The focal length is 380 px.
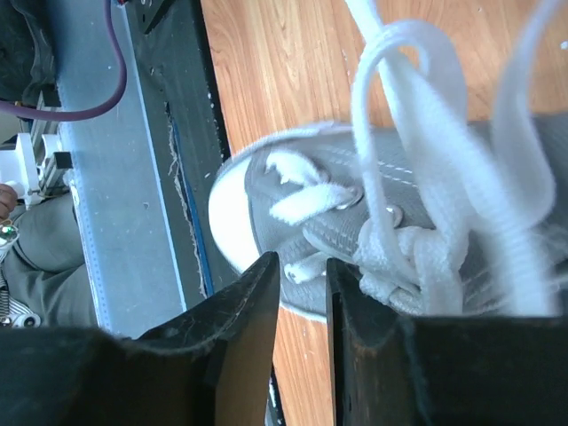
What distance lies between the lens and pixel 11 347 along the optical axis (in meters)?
0.035

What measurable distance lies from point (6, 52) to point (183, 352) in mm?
770

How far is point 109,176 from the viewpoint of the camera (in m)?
0.513

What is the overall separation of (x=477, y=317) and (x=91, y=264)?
29.23 inches

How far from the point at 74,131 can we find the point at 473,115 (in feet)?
2.142

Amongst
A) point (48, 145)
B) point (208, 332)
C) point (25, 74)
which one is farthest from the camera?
point (48, 145)

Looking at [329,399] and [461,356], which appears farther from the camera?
[329,399]

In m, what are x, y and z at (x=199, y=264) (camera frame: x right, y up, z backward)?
(-0.070, -0.044, -0.328)

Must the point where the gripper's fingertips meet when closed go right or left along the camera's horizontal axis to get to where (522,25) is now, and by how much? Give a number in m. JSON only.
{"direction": "right", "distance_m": 0.069}

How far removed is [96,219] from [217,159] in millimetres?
406

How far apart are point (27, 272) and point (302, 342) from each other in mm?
889

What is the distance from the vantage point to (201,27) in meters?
0.279

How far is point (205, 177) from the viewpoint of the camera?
30.4cm

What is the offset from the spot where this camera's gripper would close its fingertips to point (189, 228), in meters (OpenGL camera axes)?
(-0.087, 0.004, -0.185)

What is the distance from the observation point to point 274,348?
0.260 meters

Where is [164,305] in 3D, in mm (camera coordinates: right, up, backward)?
(-126, -98, -416)

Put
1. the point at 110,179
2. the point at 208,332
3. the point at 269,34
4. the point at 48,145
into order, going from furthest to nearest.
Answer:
the point at 48,145 > the point at 110,179 > the point at 269,34 > the point at 208,332

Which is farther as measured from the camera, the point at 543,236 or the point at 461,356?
the point at 543,236

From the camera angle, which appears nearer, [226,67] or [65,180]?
[226,67]

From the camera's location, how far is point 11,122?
137.99 inches

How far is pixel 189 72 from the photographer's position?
298 mm

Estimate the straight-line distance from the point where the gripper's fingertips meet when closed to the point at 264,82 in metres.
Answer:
0.124

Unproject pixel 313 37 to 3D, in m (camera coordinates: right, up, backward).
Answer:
(0.015, 0.088, -0.189)

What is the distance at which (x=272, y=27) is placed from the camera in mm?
215

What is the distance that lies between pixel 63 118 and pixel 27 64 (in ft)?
1.494

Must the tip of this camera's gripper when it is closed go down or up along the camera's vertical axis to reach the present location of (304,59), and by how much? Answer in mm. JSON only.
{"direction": "up", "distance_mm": 97}

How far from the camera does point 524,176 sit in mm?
91
